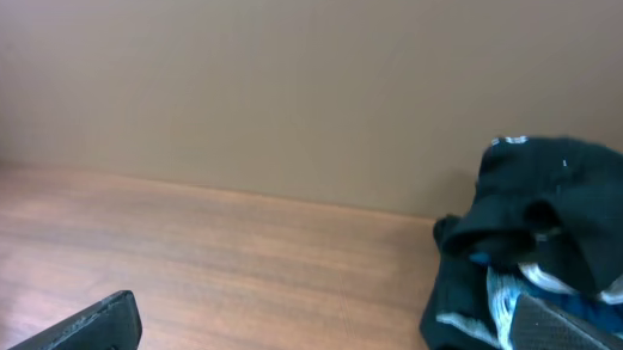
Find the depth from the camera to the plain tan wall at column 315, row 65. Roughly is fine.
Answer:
Its depth is about 23in.
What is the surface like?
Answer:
It is a brown, wood-look surface next to a plain wall.
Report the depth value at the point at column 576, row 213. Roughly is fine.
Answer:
That's 11in.
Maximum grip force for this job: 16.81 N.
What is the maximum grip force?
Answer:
16.81 N
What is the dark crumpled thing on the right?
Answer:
Cloth
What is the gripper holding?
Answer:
The gripper doesn't appear to be holding anything.
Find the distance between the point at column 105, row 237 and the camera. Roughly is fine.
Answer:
Looks like 24in.
